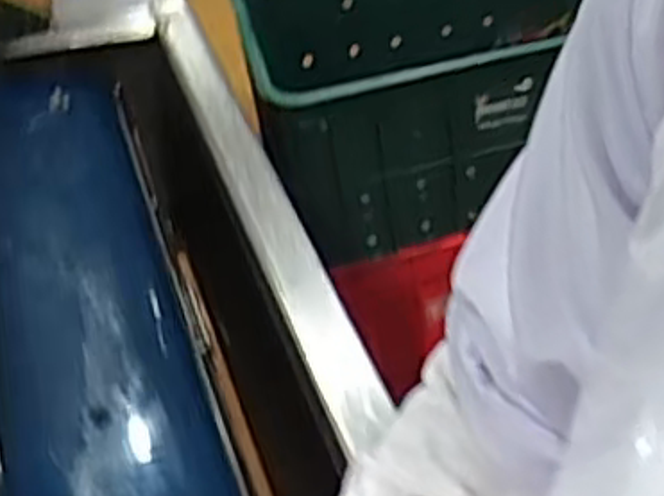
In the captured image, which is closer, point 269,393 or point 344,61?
point 269,393

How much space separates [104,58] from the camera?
1.059m

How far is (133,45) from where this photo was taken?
1.076m

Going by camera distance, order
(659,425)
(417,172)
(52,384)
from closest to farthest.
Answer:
1. (659,425)
2. (52,384)
3. (417,172)

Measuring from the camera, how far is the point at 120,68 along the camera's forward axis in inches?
42.26

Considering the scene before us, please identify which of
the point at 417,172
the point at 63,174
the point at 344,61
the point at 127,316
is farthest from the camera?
the point at 344,61

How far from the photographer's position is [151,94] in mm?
1085

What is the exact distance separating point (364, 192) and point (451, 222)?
0.424ft

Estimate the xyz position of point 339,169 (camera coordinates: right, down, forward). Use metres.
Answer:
(0.008, -0.087, 1.125)

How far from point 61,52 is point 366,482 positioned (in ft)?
2.487

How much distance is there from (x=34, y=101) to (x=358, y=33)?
54.0 cm

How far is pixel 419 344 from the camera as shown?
127.6 cm

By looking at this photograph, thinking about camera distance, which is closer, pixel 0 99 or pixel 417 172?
pixel 0 99

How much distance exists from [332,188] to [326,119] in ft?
0.323

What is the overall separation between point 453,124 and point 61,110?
42.1cm

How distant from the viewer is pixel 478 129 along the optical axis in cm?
115.9

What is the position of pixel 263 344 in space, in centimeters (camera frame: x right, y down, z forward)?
(-7.6, 10.8, 117.2)

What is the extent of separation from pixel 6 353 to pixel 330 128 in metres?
0.464

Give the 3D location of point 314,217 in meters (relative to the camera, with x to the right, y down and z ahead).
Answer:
(-0.020, -0.035, 1.159)

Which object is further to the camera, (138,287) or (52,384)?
(138,287)

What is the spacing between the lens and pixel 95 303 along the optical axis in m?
0.792

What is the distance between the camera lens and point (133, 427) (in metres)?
0.691

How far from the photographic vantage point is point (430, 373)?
0.412m
